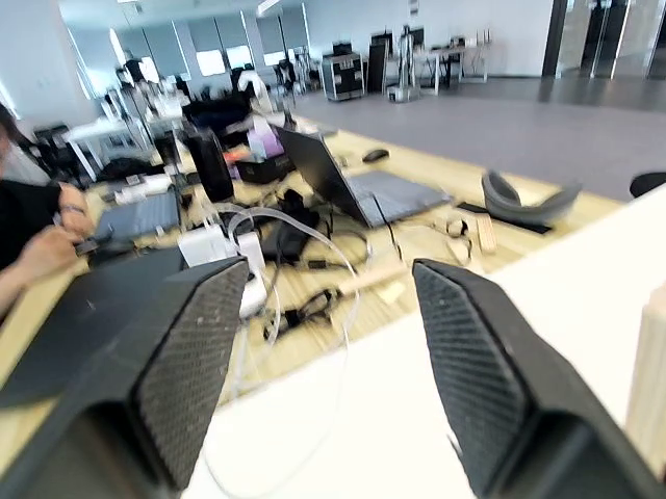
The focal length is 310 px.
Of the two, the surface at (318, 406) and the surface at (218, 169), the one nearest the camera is the surface at (318, 406).
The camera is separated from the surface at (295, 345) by 458 millimetres.
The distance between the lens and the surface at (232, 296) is 89 millimetres.
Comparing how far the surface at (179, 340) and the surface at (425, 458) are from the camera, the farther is the surface at (425, 458).
